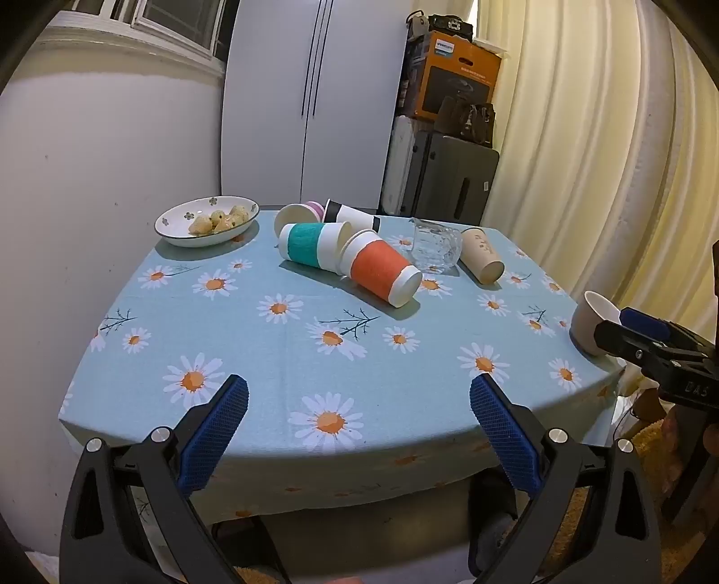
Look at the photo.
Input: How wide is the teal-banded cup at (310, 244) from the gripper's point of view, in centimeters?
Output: 6 cm
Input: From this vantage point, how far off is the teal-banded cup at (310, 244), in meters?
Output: Maybe 0.36 m.
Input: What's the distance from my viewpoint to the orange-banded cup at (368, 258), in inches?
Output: The camera is 13 in from the orange-banded cup at (368, 258).
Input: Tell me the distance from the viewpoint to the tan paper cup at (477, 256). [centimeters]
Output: About 42 cm from the camera.
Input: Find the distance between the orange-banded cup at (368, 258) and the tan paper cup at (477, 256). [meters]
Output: About 0.20 m, straight-line.
